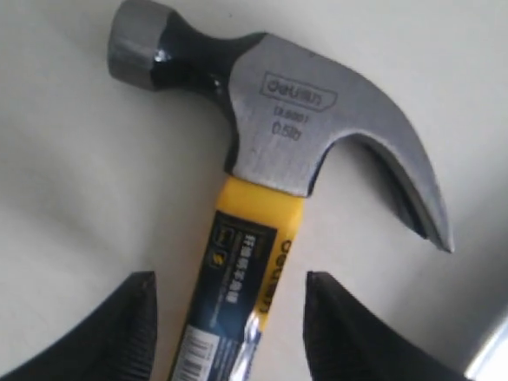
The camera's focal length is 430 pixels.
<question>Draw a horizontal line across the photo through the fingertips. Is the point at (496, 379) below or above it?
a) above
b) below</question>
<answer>b</answer>
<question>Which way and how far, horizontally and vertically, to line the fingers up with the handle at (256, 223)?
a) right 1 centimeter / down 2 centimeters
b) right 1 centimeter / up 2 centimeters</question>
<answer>b</answer>
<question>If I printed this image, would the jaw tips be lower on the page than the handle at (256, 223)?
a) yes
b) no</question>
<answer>a</answer>
